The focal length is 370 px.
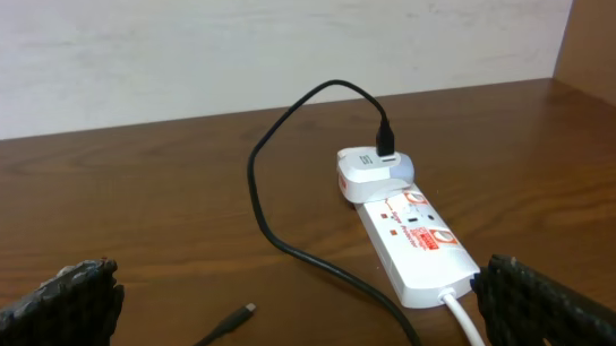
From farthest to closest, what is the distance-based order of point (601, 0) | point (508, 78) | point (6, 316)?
1. point (508, 78)
2. point (601, 0)
3. point (6, 316)

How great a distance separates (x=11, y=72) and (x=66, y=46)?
0.310 feet

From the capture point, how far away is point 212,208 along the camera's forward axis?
0.39 m

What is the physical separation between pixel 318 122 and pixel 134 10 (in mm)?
311

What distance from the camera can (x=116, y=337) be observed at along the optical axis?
0.880 ft

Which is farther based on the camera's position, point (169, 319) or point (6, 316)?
point (169, 319)

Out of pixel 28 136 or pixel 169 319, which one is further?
pixel 28 136

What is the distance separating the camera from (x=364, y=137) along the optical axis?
1.685 ft

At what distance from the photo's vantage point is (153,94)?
1.857 feet

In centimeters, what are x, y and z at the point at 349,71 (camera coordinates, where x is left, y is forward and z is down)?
(-6.8, 60.5, -16.8)

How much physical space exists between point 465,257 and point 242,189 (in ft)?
0.79

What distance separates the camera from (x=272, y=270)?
318 millimetres

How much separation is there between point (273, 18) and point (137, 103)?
0.25 meters

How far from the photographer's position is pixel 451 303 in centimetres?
27.3

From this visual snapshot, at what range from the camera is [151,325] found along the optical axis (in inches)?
10.89

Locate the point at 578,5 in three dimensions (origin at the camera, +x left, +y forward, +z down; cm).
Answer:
(-43.7, 60.2, -27.3)

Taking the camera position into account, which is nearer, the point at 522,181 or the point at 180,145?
the point at 522,181

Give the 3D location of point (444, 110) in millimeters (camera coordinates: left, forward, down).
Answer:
(-211, 576, -98)

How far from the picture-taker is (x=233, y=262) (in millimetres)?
327

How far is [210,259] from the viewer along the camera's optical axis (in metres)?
0.33

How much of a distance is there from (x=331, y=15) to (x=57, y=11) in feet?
1.29

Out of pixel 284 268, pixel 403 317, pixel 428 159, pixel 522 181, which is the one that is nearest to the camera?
pixel 403 317

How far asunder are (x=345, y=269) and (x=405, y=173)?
10.7 centimetres
